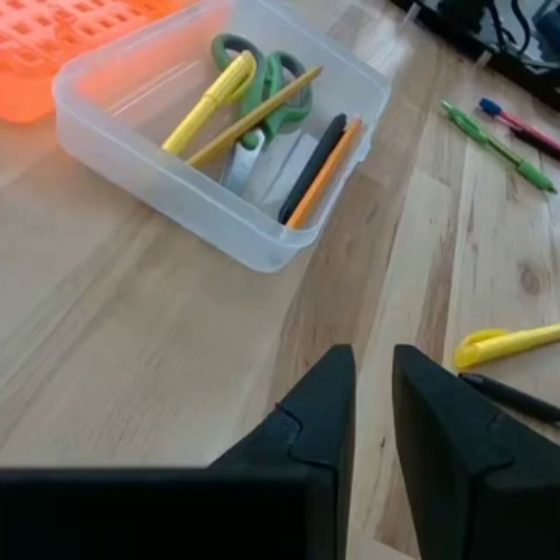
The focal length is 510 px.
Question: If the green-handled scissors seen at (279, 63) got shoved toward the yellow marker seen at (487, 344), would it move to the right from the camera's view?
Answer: Yes.

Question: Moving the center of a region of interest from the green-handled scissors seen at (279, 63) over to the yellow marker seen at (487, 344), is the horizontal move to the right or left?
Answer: Right.

